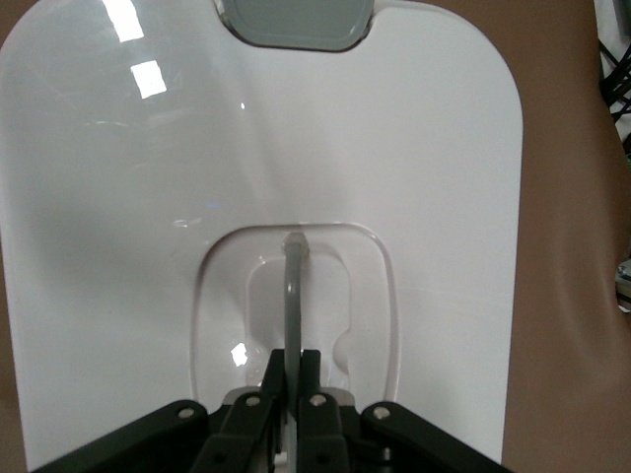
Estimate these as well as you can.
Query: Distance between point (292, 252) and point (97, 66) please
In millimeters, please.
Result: My estimate is 108 millimeters.
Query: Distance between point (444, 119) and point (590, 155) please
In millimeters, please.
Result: My estimate is 471 millimeters.
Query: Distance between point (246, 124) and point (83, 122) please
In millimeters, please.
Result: My estimate is 65 millimeters.
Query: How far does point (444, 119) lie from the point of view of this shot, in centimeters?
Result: It's roughly 18 centimeters from the lens.
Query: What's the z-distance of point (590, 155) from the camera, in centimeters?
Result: Approximately 52 centimeters.
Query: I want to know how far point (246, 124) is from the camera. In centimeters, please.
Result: The depth is 16 centimeters.
